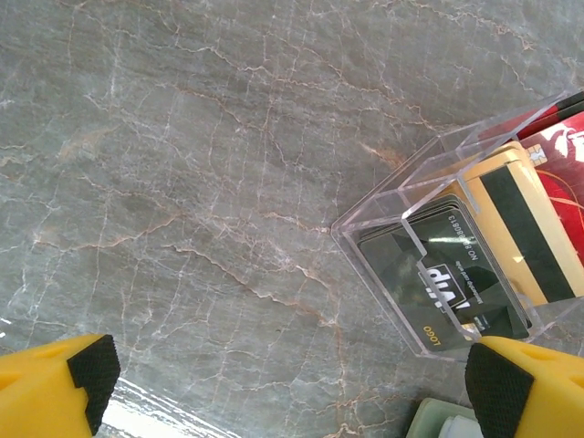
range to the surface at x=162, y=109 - 0.17 metres
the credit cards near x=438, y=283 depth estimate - 0.19 metres
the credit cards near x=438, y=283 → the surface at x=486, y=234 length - 0.04 metres
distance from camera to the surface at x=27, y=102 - 0.15 metres
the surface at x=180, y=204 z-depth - 0.18 metres
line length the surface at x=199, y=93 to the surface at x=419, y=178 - 0.12 metres
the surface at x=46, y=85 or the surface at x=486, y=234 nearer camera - the surface at x=46, y=85
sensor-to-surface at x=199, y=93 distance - 0.18 metres
